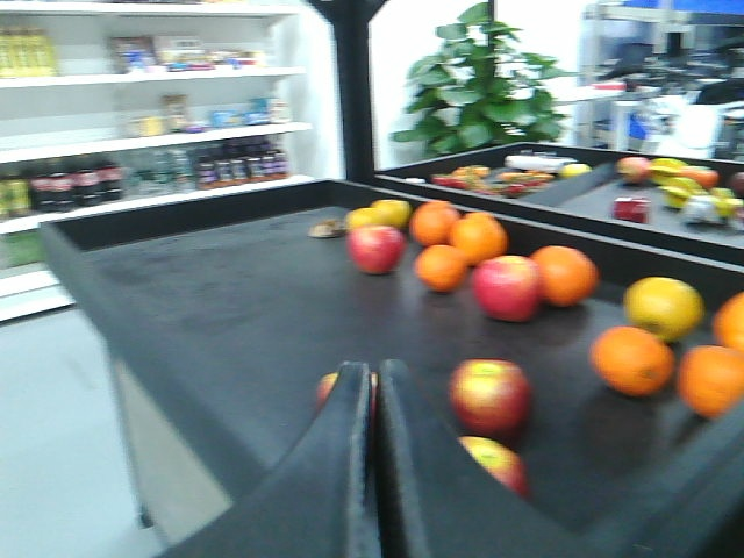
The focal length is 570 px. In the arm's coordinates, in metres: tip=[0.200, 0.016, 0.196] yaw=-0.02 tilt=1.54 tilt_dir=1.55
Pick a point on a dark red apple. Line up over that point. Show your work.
Dark red apple: pixel (489, 388)
Where the gripper would land: below the picture
Offset right in the picture: about 0.115 m
Offset up in the picture: about 0.341 m
Picture right, in the arm's axes = (cos(yaw), sin(yaw)) = (cos(-0.02), sin(-0.02)) = (1.000, -0.020)
Picture up, in the arm's axes = (-sin(yaw), cos(yaw)) = (0.020, 1.000)
Move = offset right * picture right + offset up * picture up = 0.115 * (1.000, -0.020) + 0.341 * (0.020, 1.000) = (0.122, 0.339) m
New position = tip + move = (0.200, 0.016) + (0.122, 0.339) = (0.322, 0.355) m
Length of the move = sqrt(0.122^2 + 0.339^2) = 0.360 m
Lined up to begin with (within 0.02 m)? 0.360 >= 0.02, so no
